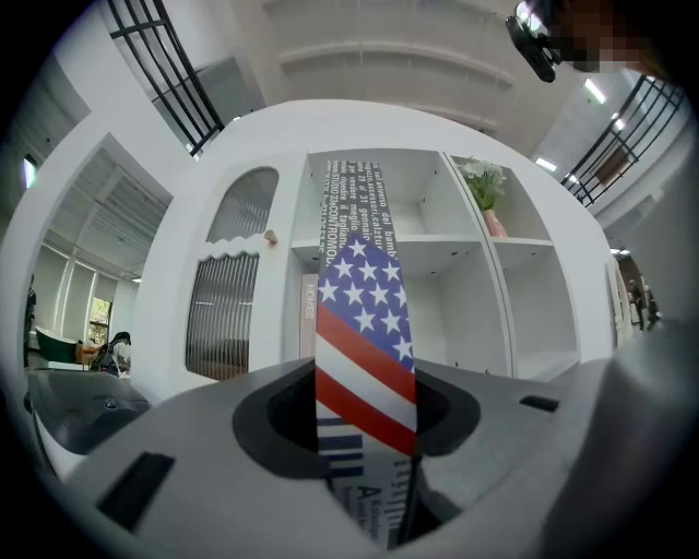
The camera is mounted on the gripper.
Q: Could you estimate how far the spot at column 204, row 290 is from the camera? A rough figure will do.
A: 28 centimeters
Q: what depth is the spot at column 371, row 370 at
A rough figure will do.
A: 7 centimeters
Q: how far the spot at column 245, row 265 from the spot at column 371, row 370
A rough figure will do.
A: 31 centimeters
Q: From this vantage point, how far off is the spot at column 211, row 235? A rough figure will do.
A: 32 centimeters
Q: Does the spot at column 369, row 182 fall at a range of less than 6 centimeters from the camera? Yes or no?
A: no
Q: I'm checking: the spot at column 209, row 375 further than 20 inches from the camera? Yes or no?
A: no
